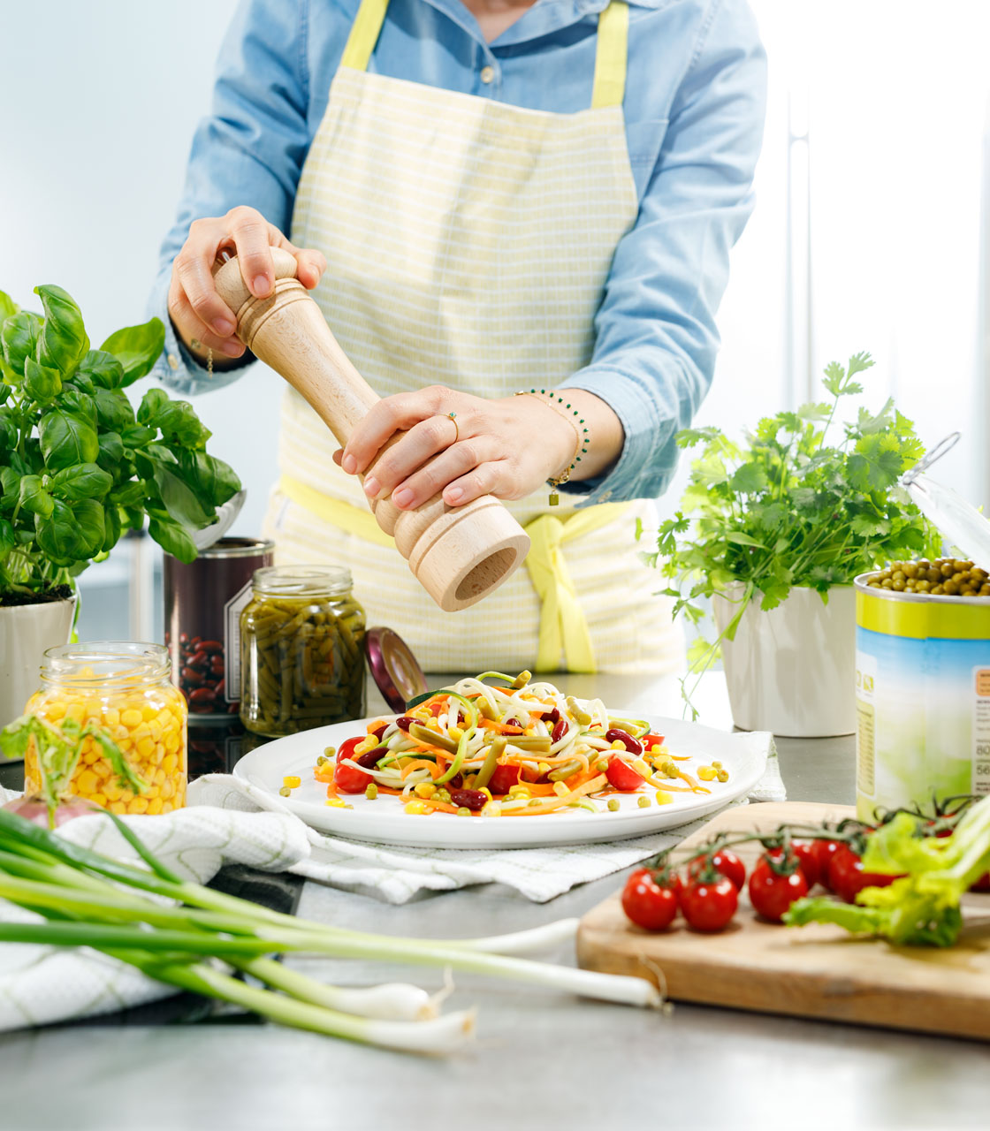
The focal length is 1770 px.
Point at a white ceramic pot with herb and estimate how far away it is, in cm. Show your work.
Pixel: (791, 553)
Edges: (747, 726), (856, 356)
Size in the image = sqrt((856 - 747)**2 + (726 - 356)**2) = 386 px
Actual size ~ 24.2 cm
Depth = focal length * actual size / size in the image = 1770 * 24.2 / 386 = 111.0 cm
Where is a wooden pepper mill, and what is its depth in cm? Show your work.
Pixel: (339, 404)
Edges: (231, 258), (489, 590)
Size in the image = sqrt((489 - 231)**2 + (590 - 258)**2) = 420 px
Actual size ~ 23.6 cm
Depth = focal length * actual size / size in the image = 1770 * 23.6 / 420 = 99.5 cm
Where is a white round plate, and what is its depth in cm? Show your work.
Pixel: (501, 828)
Edges: (234, 774), (759, 778)
Size in the image = sqrt((759 - 234)**2 + (778 - 774)**2) = 525 px
Actual size ~ 27.1 cm
Depth = focal length * actual size / size in the image = 1770 * 27.1 / 525 = 91.4 cm
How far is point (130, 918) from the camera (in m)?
0.74
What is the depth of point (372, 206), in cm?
137.6
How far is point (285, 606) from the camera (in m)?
1.08
